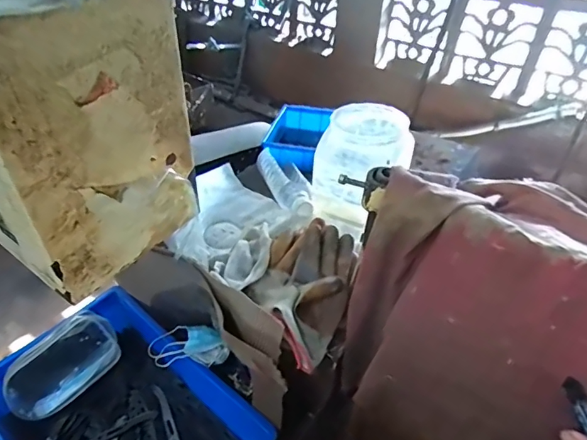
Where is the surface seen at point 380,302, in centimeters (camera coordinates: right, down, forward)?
(9.8, 9.7, 53.9)

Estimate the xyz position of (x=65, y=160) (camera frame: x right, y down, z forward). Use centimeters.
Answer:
(-20.4, -5.3, 38.0)

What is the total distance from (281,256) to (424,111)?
2.031 m

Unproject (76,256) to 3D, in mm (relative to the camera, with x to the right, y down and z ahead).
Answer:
(-220, 37, 430)

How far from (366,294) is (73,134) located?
364 millimetres

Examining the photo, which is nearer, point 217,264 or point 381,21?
point 217,264

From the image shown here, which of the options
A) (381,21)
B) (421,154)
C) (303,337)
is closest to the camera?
(303,337)

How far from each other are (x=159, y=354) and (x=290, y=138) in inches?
23.60

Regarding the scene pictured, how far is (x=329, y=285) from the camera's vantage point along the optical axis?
597 millimetres

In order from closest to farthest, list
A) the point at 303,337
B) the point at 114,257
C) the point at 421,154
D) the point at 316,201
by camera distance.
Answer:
the point at 114,257 → the point at 303,337 → the point at 316,201 → the point at 421,154

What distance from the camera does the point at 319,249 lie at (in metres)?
0.637

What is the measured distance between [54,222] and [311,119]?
0.767 m

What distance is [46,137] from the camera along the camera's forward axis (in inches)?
14.04

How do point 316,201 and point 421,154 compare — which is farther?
point 421,154

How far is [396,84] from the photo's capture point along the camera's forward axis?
2.504 meters

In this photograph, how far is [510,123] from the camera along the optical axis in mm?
2139

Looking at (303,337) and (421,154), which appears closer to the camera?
(303,337)

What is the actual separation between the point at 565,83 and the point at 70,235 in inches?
87.96

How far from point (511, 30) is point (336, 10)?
0.902 metres

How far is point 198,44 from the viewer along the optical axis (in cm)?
269.2

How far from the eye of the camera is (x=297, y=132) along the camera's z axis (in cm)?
107.9

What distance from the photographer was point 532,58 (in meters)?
2.115

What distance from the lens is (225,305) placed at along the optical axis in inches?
21.88
